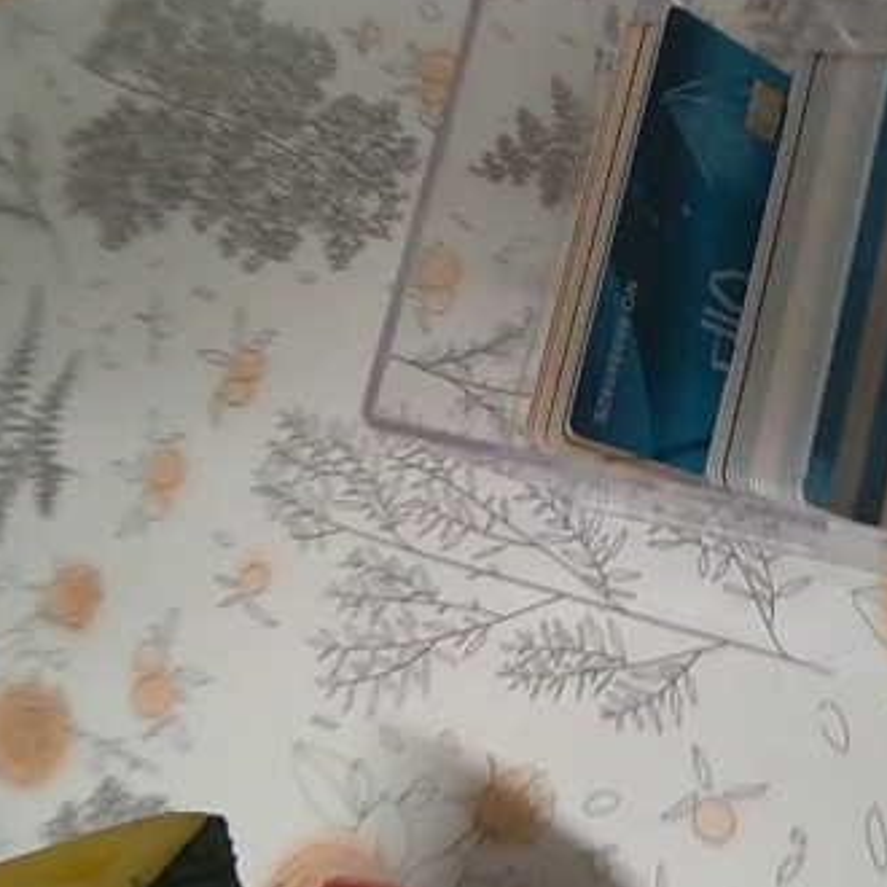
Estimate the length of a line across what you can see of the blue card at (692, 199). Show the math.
Real size ≈ 8.4 cm
Edge pixels: (629, 453), (732, 39)
Apparent size = √((732 - 629)² + (453 - 39)²) = 427 px
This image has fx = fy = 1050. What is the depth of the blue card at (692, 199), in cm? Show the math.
Distance = focal length × real size / apparent size = 1050 × 8.4 / 427 = 20.7 cm
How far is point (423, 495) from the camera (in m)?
0.265
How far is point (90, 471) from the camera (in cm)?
29.7
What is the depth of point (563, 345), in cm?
19.3
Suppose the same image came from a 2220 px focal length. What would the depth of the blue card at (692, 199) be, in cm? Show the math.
Distance = focal length × real size / apparent size = 2220 × 8.4 / 427 = 43.7 cm
